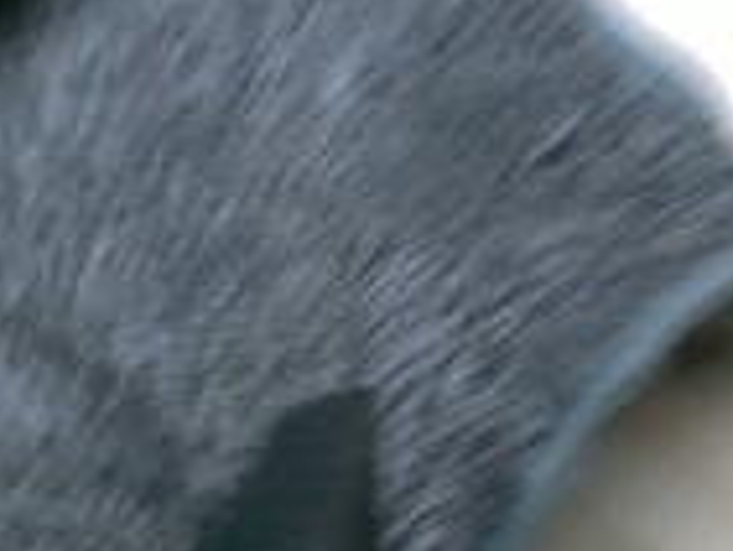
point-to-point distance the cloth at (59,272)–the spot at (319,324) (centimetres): 4
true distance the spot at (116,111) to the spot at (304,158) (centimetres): 3
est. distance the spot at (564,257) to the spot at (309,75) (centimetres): 5
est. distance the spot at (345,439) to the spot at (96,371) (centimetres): 6
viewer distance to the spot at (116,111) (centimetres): 16
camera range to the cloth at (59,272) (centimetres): 15
